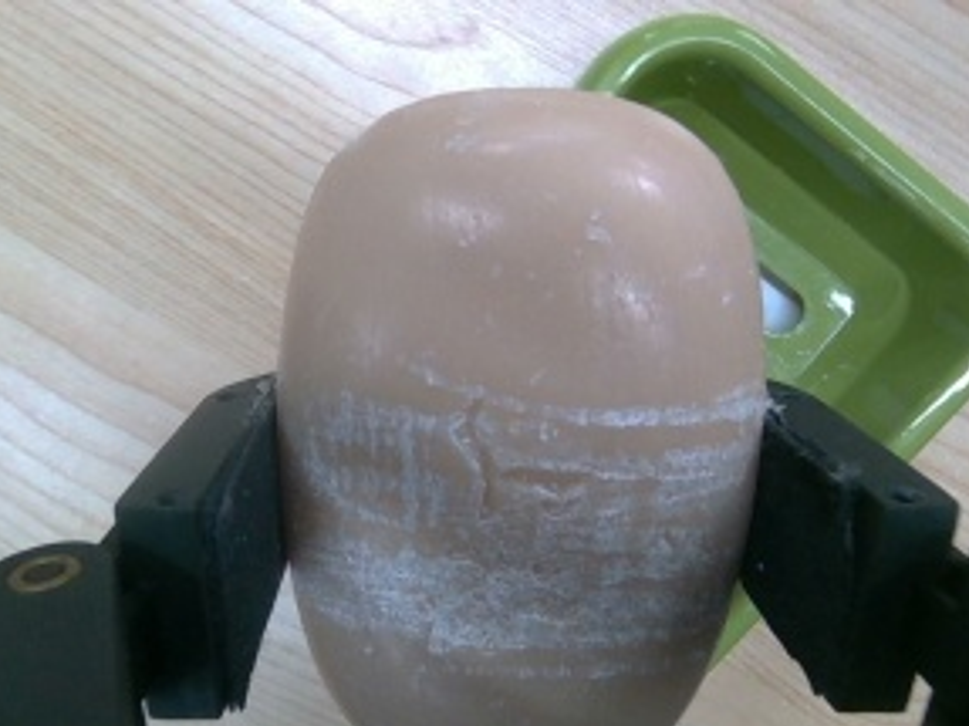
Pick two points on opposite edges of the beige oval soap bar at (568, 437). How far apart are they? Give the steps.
Real size ≈ 5.6 cm
Edges: (281, 437), (757, 437)
Size in pixels = 757 - 281 = 476 px
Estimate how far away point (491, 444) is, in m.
0.076
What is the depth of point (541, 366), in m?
0.074
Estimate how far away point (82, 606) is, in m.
0.064
